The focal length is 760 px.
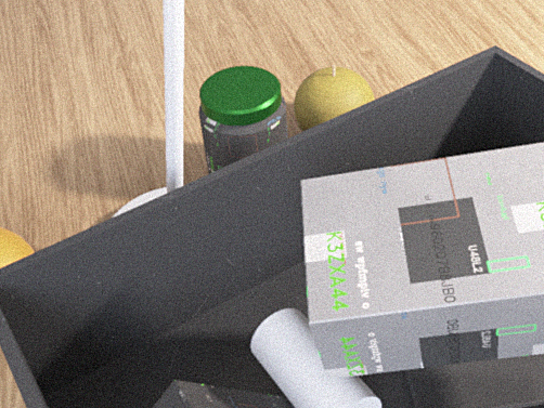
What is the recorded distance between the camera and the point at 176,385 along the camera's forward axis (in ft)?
1.244

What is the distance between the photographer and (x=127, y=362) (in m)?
0.524

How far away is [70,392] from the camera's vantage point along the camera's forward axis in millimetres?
510

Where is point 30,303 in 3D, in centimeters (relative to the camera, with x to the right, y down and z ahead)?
(-14.3, 5.9, 45.4)

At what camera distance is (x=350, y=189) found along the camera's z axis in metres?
0.429

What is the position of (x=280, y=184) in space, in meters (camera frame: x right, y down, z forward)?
(0.006, -0.013, 0.514)

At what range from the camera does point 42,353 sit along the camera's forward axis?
48.4 centimetres

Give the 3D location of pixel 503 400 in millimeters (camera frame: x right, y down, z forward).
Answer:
(144, 122, 475)

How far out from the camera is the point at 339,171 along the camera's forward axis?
54.1 cm

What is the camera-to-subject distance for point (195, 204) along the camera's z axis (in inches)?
18.92

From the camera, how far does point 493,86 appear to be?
0.578m

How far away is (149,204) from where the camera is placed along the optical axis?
465mm
